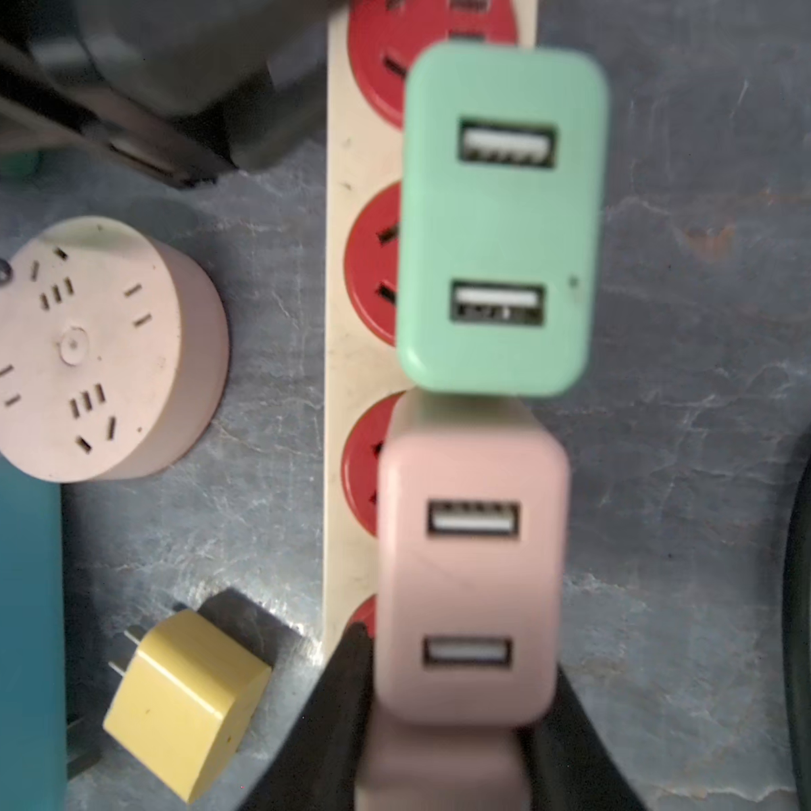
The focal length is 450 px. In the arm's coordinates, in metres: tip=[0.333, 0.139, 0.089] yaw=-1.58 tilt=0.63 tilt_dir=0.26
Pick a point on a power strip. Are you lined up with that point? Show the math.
Power strip: pixel (342, 379)
Spot straight below the gripper: (439, 653)
Offset right in the image: about -0.021 m
Offset up in the image: about 0.054 m
Image right, in the arm's axes = (cos(yaw), sin(yaw)) = (cos(-1.58), sin(-1.58)) = (-0.009, -1.000)
Image up, in the arm's axes = (-sin(yaw), cos(yaw)) = (1.000, -0.009)
Move = offset right * image right + offset up * image up = -0.021 * (-0.009, -1.000) + 0.054 * (1.000, -0.009) = (0.054, 0.021) m
Target = tip + move = (0.333, 0.139) + (0.054, 0.021) = (0.387, 0.160) m
Length of the move = sqrt(0.054^2 + 0.021^2) = 0.058 m
Lined up (within 0.02 m)? 0.058 >= 0.02, so no
